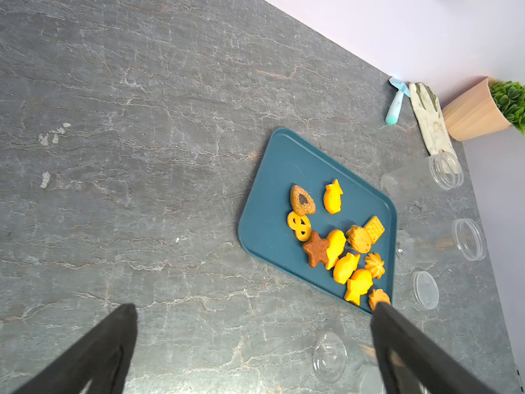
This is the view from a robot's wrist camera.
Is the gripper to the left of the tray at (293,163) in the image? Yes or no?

Yes.

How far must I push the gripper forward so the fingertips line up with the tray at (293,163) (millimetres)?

321 mm.

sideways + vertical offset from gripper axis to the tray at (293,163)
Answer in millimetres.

79 mm to the right and 70 mm down.

